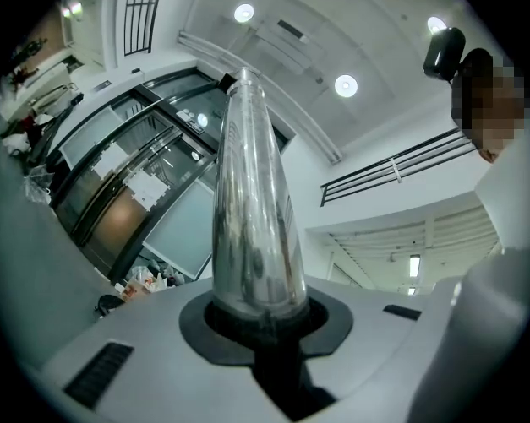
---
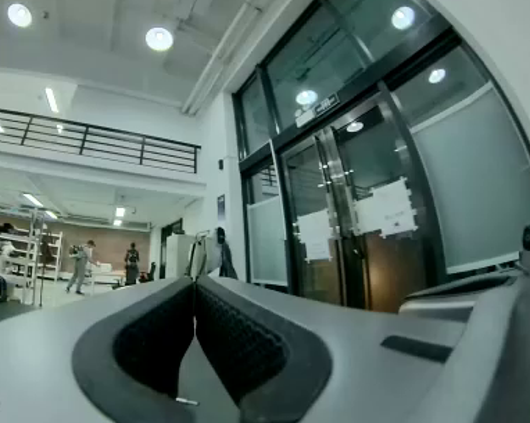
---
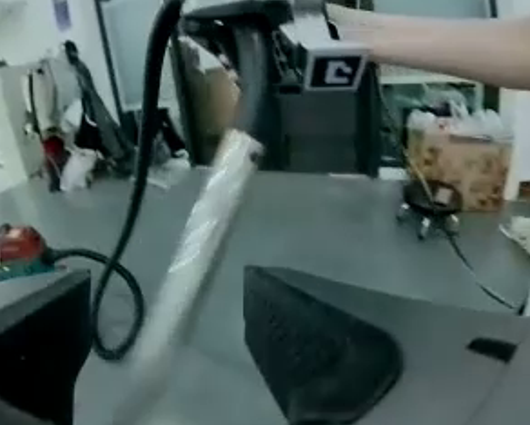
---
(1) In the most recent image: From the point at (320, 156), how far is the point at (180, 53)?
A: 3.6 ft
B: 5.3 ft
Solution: B
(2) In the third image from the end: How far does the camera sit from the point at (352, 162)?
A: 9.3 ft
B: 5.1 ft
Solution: A
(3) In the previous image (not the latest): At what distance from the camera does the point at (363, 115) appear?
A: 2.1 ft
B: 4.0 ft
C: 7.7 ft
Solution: C
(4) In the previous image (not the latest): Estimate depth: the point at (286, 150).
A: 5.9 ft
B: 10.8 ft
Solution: B
